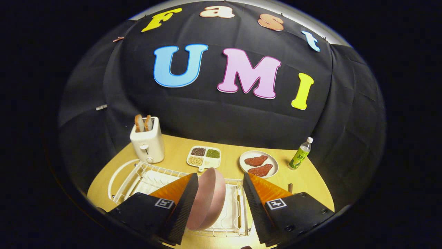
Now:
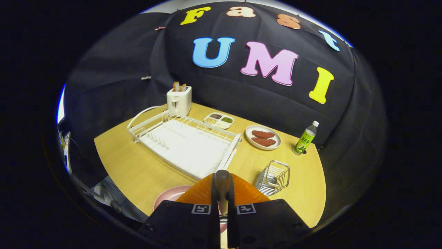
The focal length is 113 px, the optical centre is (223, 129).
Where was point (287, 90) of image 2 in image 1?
[270, 104]
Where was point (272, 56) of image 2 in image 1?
[253, 65]
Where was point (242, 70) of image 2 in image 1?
[219, 86]
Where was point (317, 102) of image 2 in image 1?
[299, 110]
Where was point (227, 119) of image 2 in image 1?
[213, 152]
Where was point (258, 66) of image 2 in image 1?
[238, 80]
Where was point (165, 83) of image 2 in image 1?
[124, 111]
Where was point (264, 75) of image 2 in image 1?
[245, 90]
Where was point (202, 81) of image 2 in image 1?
[169, 106]
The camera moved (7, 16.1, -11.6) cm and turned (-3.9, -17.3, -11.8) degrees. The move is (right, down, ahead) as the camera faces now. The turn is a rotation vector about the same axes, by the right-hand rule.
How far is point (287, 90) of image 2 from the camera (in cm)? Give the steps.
In image 1: (270, 104)
Lens distortion: too large to triangulate
Depth ~ 60.6 cm
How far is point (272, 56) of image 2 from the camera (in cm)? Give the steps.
In image 1: (253, 65)
Lens distortion: too large to triangulate
Depth ~ 51.3 cm
